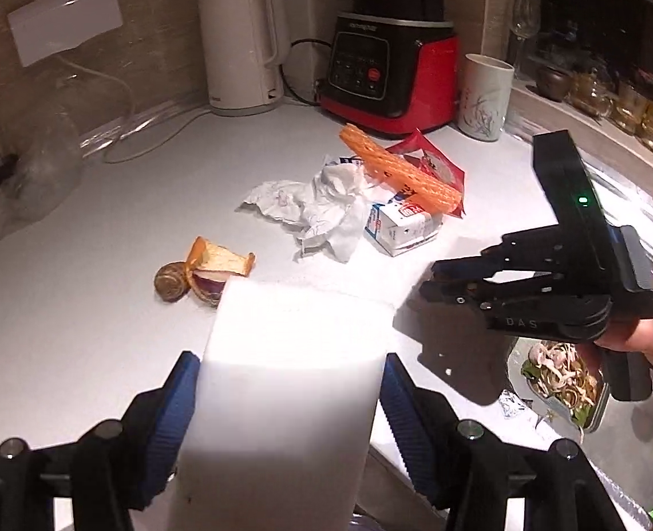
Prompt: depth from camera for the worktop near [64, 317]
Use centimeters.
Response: About 28.2 centimeters

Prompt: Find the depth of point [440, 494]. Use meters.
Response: About 0.065 meters

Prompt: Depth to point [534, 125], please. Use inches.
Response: About 20.8 inches

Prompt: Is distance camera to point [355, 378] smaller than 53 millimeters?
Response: No

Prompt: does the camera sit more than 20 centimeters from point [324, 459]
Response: No

